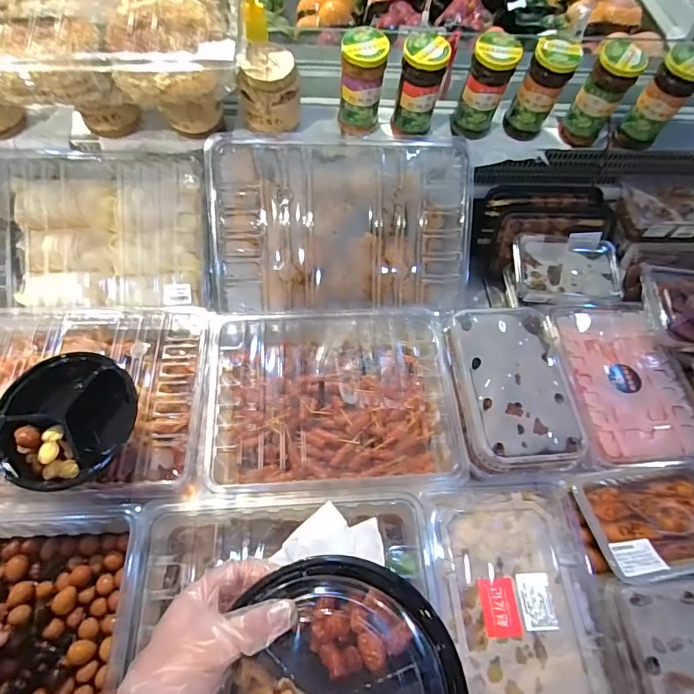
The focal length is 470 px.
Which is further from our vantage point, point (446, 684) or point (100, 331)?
point (100, 331)

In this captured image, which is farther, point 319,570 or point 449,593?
point 449,593

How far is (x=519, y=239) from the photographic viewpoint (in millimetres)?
793

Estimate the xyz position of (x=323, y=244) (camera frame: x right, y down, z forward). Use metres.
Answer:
(-0.035, -0.156, 0.715)

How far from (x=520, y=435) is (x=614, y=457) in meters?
0.143

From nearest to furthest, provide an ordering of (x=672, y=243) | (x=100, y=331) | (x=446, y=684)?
(x=446, y=684) → (x=100, y=331) → (x=672, y=243)

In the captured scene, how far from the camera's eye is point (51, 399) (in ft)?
2.027

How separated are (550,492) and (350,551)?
0.364 m

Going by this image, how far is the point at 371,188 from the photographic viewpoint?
2.302 ft

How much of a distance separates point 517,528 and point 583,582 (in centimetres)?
9.2

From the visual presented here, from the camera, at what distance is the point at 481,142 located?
764 millimetres

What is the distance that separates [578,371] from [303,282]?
1.456ft

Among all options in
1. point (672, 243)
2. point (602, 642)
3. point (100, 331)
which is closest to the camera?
point (602, 642)

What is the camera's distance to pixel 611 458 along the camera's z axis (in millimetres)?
646

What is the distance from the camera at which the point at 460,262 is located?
29.16 inches

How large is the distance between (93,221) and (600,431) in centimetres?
82.5

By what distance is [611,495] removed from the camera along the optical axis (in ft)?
2.045

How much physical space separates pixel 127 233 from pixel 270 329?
272 mm

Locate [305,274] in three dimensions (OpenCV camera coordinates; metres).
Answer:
(-0.064, -0.112, 0.723)

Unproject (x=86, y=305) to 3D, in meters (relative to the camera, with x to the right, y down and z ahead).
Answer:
(-0.409, -0.065, 0.733)

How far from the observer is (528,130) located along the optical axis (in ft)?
2.474

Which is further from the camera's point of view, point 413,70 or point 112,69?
point 413,70

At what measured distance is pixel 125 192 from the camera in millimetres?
720
